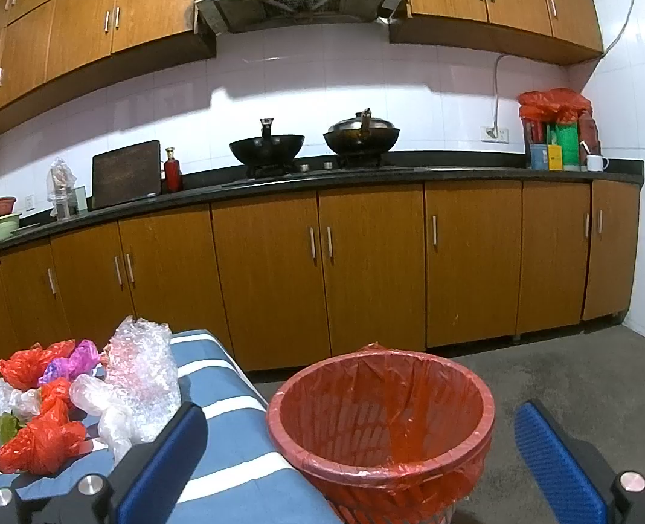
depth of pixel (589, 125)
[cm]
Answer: About 149.4 centimeters.
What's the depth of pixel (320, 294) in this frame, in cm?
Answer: I'd say 135.0 centimeters.
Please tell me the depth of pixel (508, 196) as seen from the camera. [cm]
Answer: Its depth is about 128.8 centimeters.
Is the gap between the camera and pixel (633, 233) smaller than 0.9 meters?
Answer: No
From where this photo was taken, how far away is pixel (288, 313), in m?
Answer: 1.361 meters or so.
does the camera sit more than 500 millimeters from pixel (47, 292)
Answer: Yes
